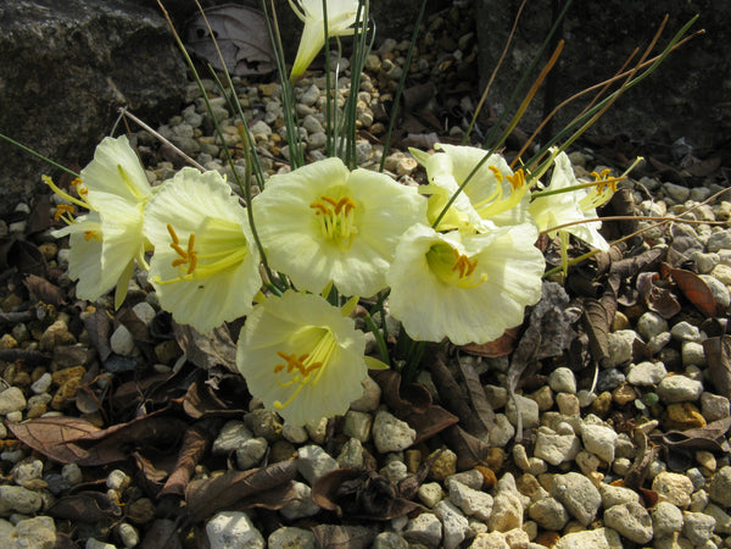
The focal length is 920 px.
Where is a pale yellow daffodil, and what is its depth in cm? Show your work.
Position in the image: (106, 221)
Endpoints: (96, 298), (116, 138)
Span in pixels = sqrt((116 - 96)^2 + (298 - 138)^2) = 161 px
Real span: about 3.4 cm
Distance from the camera = focal length * real span / span in pixels = 920 * 3.4 / 161 = 19.4 cm
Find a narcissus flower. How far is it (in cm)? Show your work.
Position in the image: (335, 225)
Endpoints: (256, 226), (425, 220)
Span in pixels = sqrt((425 - 256)^2 + (226 - 220)^2) = 169 px
Real span: about 3.4 cm
Distance from the camera = focal length * real span / span in pixels = 920 * 3.4 / 169 = 18.5 cm
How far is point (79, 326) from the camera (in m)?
0.267
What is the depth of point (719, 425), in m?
0.249
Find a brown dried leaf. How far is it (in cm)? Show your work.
Position in the image: (236, 488)
Endpoints: (187, 504), (296, 469)
Span in pixels = sqrt((296 - 187)^2 + (504 - 469)^2) = 114 px
Real span: about 2.7 cm
Distance from the camera = focal length * real span / span in pixels = 920 * 2.7 / 114 = 21.8 cm
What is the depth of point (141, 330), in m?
0.258
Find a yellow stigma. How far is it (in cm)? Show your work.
Position in the image: (305, 364)
Endpoints: (274, 406), (330, 332)
Span in pixels = sqrt((330 - 274)^2 + (406 - 332)^2) = 93 px
Real span: about 2.0 cm
Distance from the camera = focal length * real span / span in pixels = 920 * 2.0 / 93 = 19.8 cm
